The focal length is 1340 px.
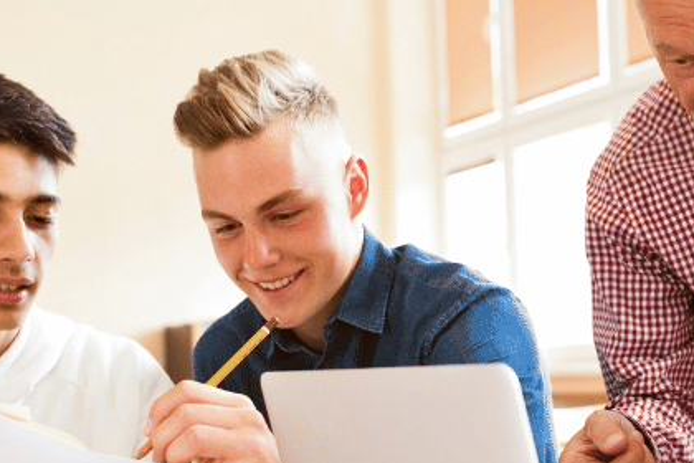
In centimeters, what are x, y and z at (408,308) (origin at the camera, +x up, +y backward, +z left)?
(-10, -169, -8)

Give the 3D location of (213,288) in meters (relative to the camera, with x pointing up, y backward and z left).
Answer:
(-0.23, -5.51, 0.54)

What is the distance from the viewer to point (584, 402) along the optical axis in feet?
15.0

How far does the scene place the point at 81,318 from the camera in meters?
5.32

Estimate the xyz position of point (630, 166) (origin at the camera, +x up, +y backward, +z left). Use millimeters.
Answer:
(99, -1994, -428)

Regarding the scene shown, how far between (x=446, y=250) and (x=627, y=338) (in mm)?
3853

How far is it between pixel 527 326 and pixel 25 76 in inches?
157

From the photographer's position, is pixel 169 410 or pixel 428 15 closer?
pixel 169 410

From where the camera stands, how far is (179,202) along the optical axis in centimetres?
551

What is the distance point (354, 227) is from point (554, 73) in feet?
11.4

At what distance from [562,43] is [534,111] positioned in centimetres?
31

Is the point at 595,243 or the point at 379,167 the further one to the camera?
the point at 379,167

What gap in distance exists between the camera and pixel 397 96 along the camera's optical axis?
5.85 meters

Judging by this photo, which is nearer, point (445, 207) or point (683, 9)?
point (683, 9)

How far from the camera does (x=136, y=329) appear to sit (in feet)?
17.7

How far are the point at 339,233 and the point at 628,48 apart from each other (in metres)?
3.13

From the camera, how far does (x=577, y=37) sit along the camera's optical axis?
494cm

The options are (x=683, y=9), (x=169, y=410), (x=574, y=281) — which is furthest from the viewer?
(x=574, y=281)

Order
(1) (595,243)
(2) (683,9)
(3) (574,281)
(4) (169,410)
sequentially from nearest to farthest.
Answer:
(4) (169,410)
(2) (683,9)
(1) (595,243)
(3) (574,281)

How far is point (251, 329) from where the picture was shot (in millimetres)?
1861

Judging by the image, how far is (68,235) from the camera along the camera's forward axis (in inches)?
210

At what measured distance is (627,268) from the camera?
201 cm

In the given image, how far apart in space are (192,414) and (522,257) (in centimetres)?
416
